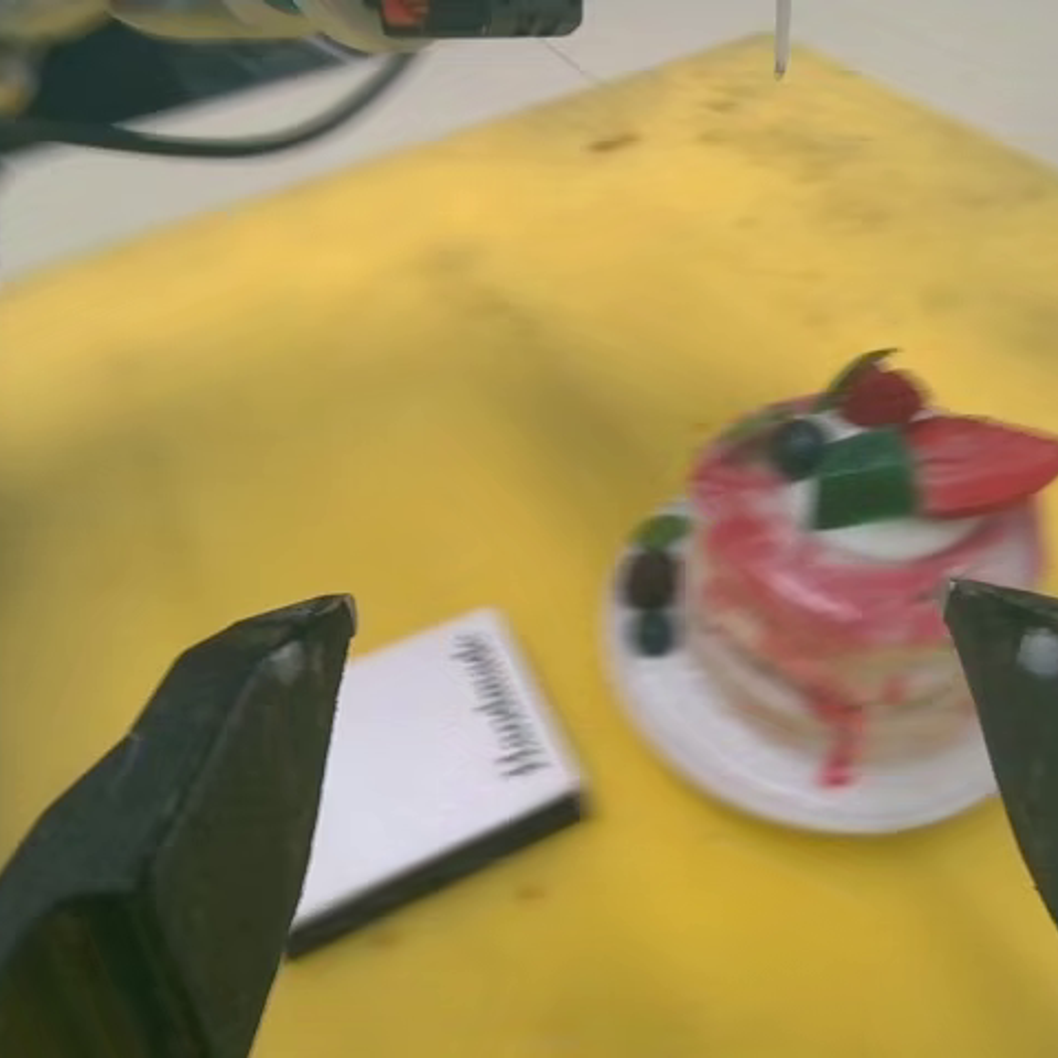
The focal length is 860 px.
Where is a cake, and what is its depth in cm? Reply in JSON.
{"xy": [851, 497], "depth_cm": 18.2}
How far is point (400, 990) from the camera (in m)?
0.199
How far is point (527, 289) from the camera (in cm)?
38.6
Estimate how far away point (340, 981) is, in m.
0.202
